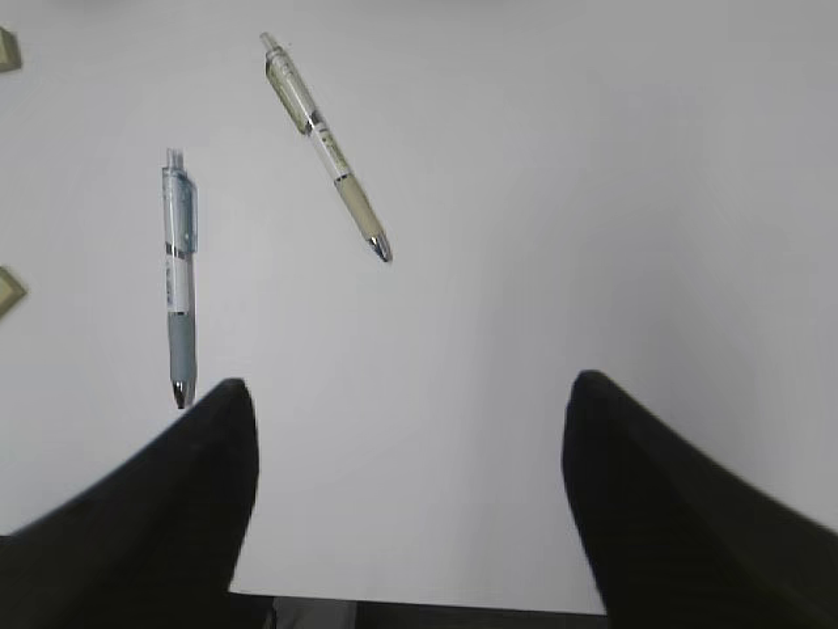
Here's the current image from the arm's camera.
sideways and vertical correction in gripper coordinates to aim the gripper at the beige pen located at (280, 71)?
6.9 cm to the left / 3.5 cm up.

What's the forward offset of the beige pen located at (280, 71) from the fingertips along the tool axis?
Approx. 28.1 cm.

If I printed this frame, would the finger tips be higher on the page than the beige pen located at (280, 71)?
No.

